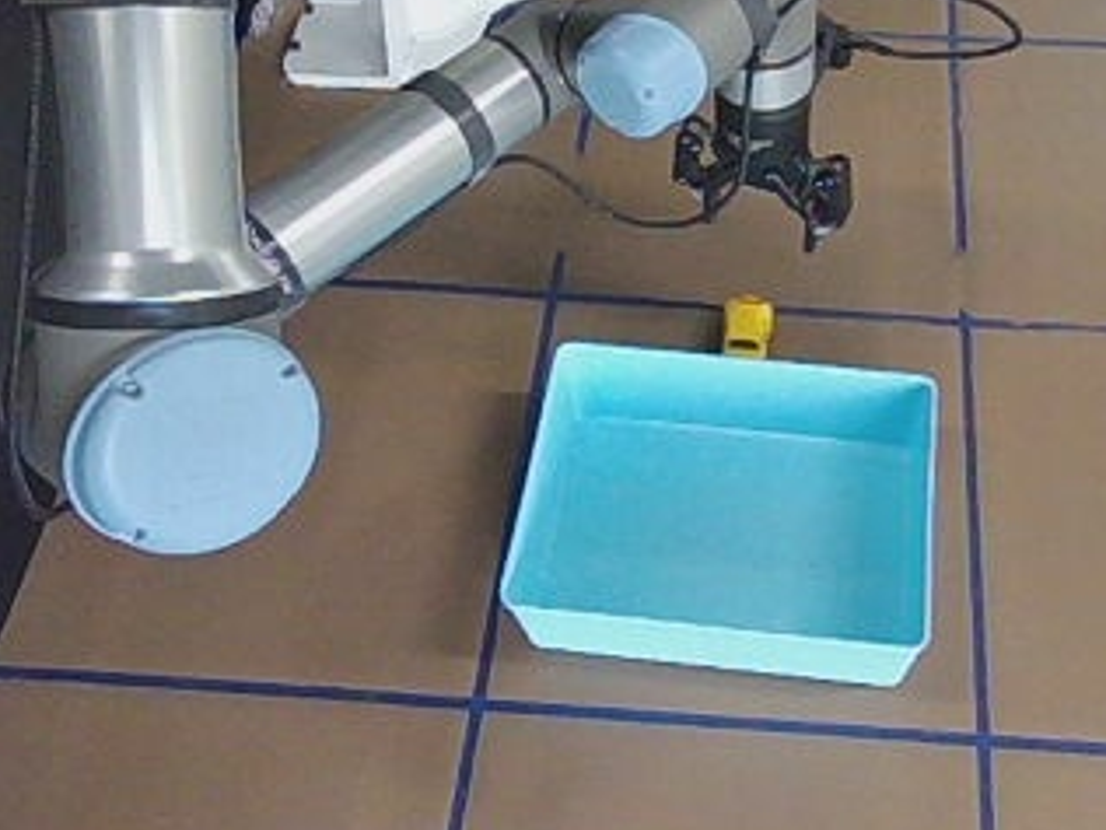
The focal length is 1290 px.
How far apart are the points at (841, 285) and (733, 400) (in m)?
0.193
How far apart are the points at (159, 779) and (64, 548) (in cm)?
23.3
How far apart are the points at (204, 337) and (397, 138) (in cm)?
27.4
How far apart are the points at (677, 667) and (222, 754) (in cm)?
35.8
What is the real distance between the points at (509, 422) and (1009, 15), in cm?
76.3
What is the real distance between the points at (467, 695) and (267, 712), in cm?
15.6
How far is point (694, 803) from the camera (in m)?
0.979
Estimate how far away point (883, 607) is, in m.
1.064
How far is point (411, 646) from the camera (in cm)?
105.3
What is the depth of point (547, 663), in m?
1.044
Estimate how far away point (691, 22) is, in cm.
82.8
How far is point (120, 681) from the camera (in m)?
1.035
